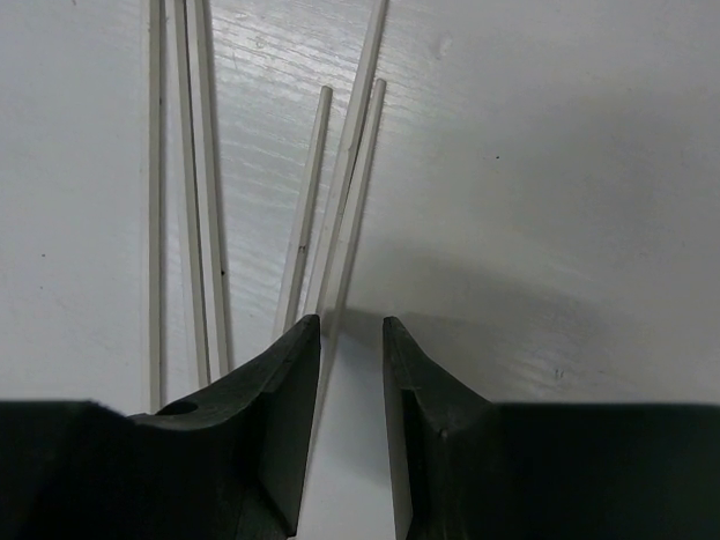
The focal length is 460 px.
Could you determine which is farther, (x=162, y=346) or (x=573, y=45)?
(x=162, y=346)

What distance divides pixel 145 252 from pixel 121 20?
0.08 meters

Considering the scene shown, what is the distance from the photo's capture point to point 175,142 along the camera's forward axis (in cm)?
15.0

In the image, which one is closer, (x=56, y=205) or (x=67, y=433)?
(x=67, y=433)

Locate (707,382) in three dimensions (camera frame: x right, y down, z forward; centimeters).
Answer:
(11.0, 3.6, 14.0)

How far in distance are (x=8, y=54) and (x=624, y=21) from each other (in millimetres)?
191

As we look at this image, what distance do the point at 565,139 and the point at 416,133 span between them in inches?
1.69

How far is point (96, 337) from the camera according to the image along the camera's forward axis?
18.0cm

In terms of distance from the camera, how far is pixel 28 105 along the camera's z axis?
15.7cm

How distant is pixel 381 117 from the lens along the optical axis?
0.14 meters

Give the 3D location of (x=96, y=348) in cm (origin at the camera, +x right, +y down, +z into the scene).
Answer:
(-10.6, 3.1, 18.2)

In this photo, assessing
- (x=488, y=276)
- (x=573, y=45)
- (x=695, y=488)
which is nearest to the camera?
(x=695, y=488)

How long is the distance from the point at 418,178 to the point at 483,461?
4.46 inches

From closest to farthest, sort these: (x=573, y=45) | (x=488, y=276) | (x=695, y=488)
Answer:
(x=695, y=488) → (x=573, y=45) → (x=488, y=276)

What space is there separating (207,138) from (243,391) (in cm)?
9.5

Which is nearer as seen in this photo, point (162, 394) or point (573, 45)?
point (573, 45)

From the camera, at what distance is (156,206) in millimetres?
158

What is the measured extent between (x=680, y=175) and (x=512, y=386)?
0.268ft

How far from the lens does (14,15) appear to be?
0.15 metres

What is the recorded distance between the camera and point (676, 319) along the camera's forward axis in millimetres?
137

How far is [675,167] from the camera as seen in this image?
0.12 metres

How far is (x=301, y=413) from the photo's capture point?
0.360 ft

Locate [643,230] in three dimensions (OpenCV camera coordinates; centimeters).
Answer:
(8.4, -1.2, 13.1)
